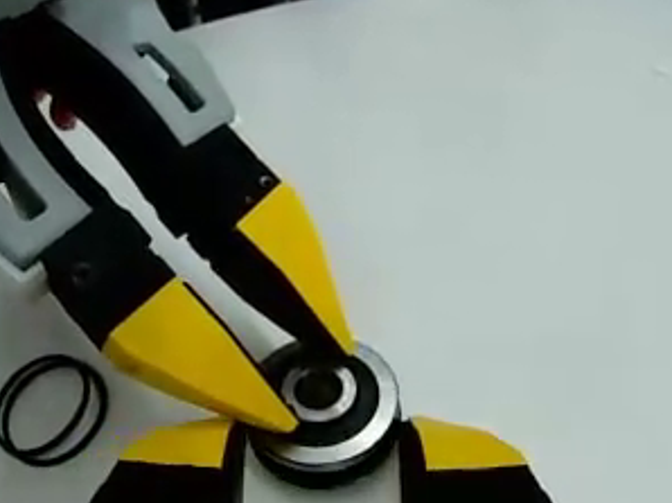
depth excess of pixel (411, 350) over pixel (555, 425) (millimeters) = 27
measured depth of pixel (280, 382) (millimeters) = 125
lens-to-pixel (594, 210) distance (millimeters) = 197
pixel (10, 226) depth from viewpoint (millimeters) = 82
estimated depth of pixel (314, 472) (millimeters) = 111
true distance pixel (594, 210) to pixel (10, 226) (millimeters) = 218
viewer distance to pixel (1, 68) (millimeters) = 87
